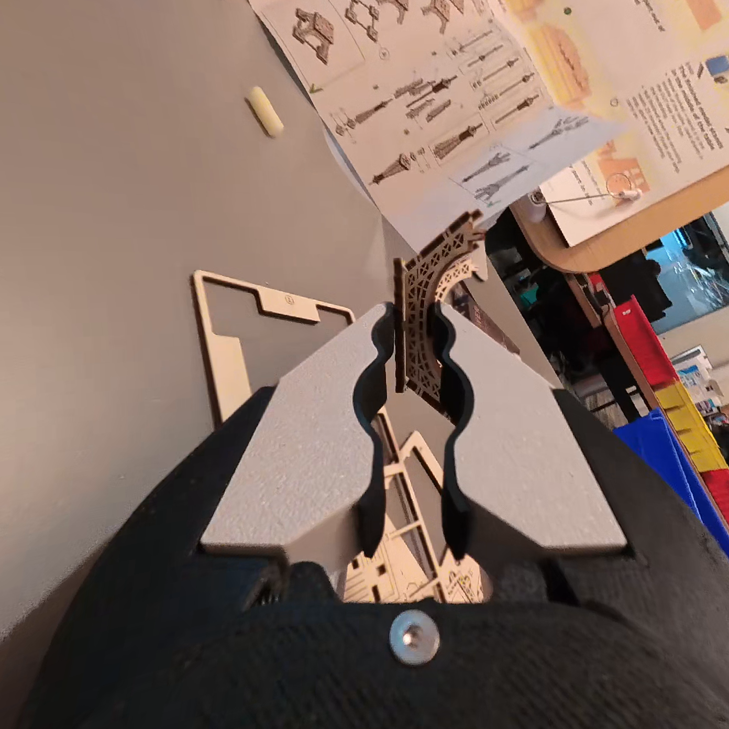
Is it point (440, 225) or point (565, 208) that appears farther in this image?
point (565, 208)

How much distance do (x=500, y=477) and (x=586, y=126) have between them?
0.304 metres

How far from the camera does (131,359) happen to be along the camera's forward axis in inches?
5.39

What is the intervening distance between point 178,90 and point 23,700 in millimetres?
227

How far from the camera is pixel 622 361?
155.6 centimetres

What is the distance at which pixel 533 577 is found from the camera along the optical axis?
58 millimetres

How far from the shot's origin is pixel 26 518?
105mm

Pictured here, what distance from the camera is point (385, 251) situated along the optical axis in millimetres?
307

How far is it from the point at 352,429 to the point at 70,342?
0.090 metres

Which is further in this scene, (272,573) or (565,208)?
(565,208)

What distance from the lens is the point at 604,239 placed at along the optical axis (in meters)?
0.331

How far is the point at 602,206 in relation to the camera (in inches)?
12.80

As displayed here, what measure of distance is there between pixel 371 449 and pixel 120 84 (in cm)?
19.2

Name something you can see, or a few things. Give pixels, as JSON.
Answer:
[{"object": "curved wooden leg", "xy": [425, 331]}]

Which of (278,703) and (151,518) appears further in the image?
(151,518)

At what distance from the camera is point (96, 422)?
0.123 meters

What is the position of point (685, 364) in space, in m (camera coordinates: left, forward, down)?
(-1.509, 1.803, -0.001)

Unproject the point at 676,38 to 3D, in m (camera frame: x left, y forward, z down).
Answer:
(-0.266, 0.315, -0.278)
